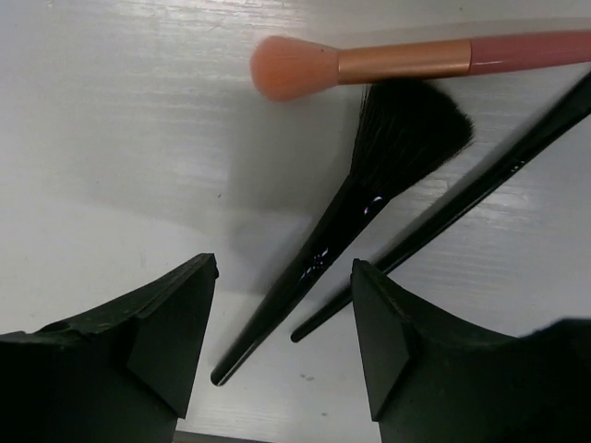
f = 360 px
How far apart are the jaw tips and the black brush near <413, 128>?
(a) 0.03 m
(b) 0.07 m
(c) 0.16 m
b
